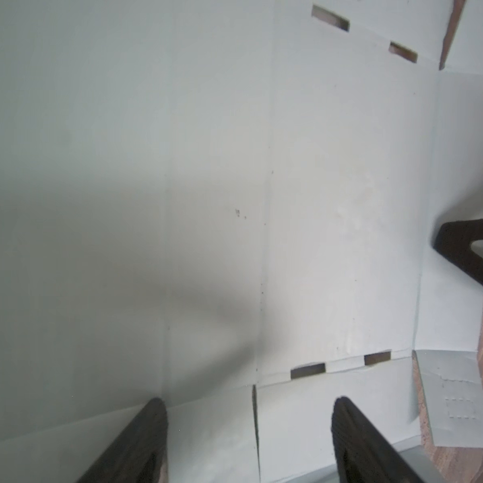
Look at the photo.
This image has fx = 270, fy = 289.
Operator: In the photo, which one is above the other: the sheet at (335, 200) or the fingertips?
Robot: The sheet at (335, 200).
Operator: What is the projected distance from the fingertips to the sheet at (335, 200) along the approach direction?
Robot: About 5.9 centimeters.
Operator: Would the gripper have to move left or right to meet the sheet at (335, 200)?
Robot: Right.
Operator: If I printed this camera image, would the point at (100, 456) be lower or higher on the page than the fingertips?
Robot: Lower.
